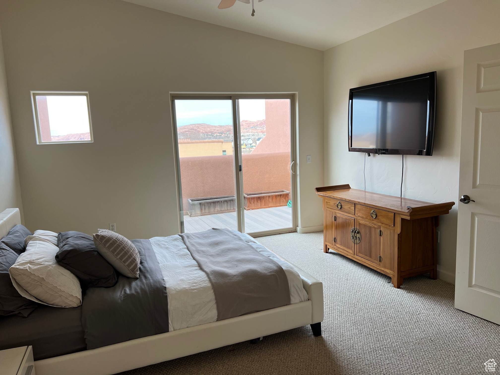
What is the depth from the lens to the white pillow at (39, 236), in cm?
255.7
